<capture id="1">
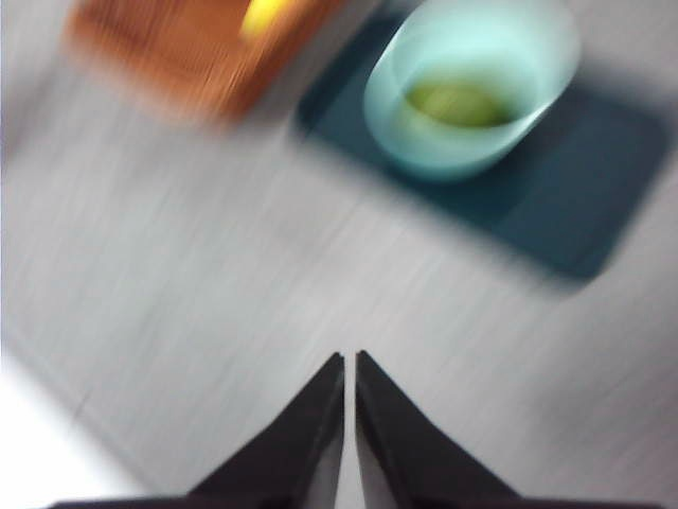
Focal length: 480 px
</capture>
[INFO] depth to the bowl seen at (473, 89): 323 millimeters
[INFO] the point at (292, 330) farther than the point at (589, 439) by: 56 millimeters
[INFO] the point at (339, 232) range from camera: 361 millimeters
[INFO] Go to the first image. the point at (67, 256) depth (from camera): 394 millimeters
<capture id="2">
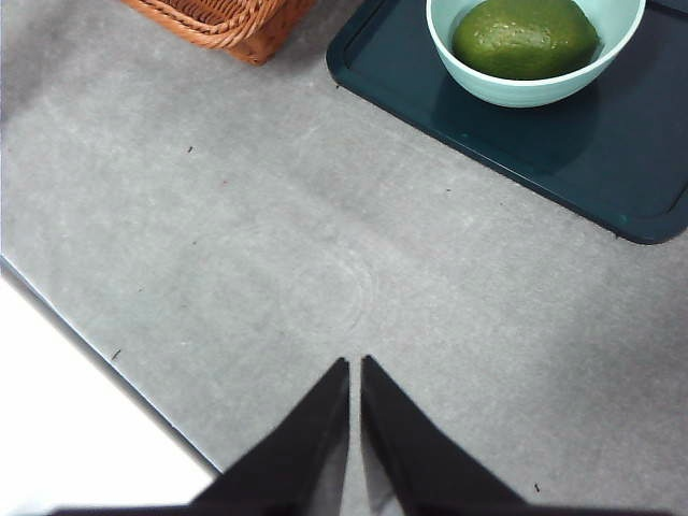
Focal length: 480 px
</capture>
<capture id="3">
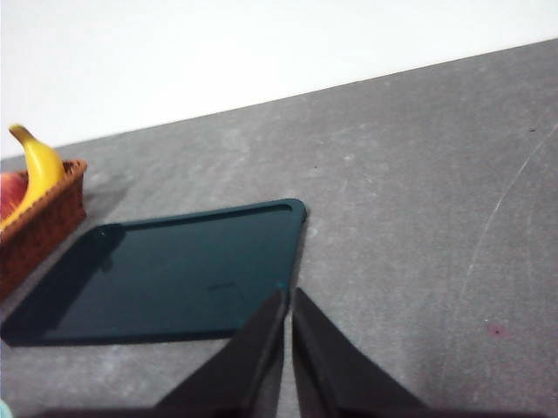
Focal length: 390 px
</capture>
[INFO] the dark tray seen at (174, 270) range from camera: 361 millimeters
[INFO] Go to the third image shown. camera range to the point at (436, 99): 525 millimeters
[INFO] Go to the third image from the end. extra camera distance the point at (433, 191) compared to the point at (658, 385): 73 millimeters
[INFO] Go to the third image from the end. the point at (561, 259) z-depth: 321 millimeters
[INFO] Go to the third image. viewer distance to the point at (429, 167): 393 millimeters
